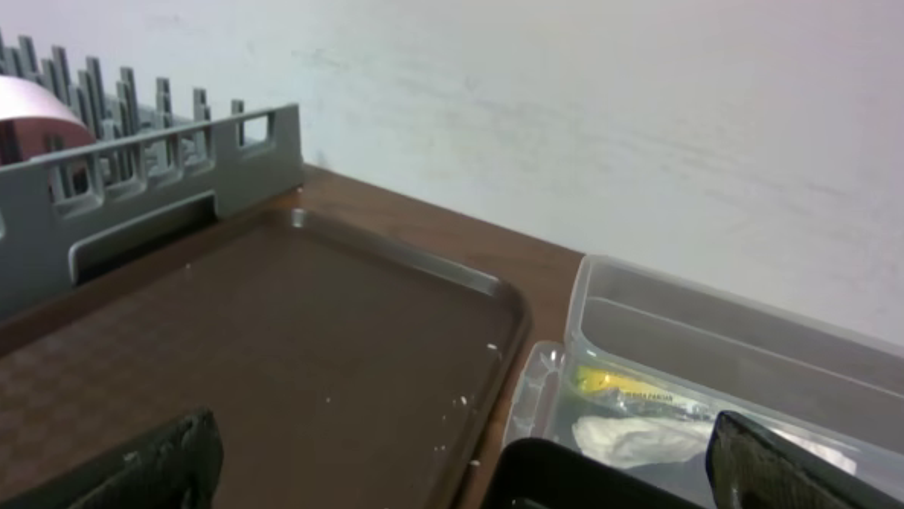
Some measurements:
> remaining TCP advance to the brown tray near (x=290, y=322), in mm? Digits only.
258
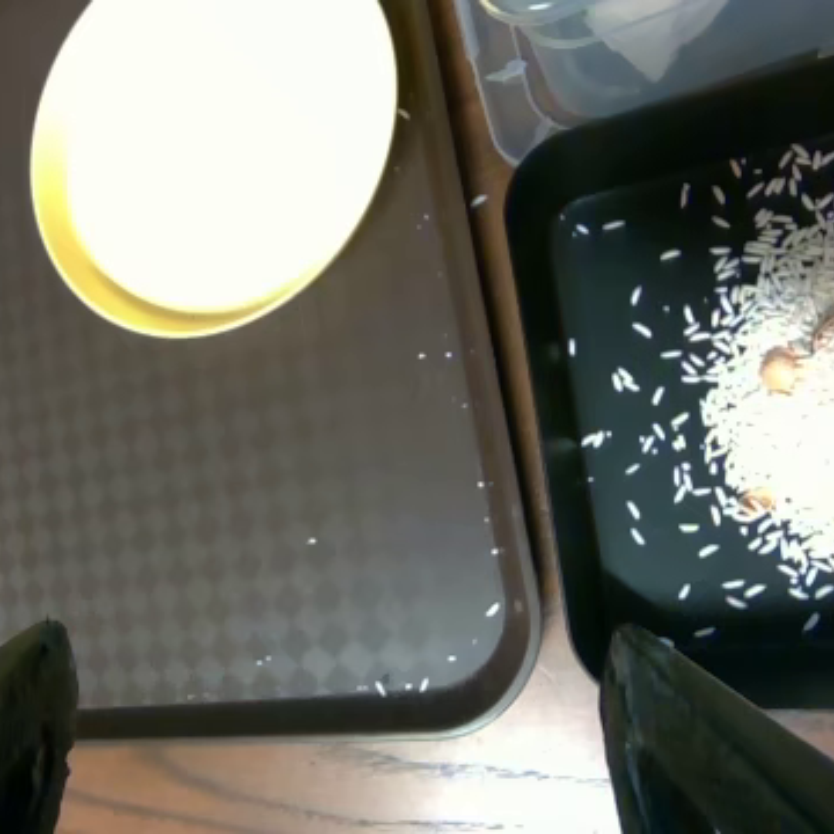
> remaining TCP advance to the brown tray near (x=230, y=496), in mm? Digits only.
213
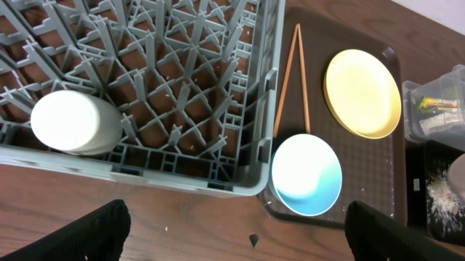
> remaining TCP advance to the light-blue bowl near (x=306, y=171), in mm? Digits only.
251
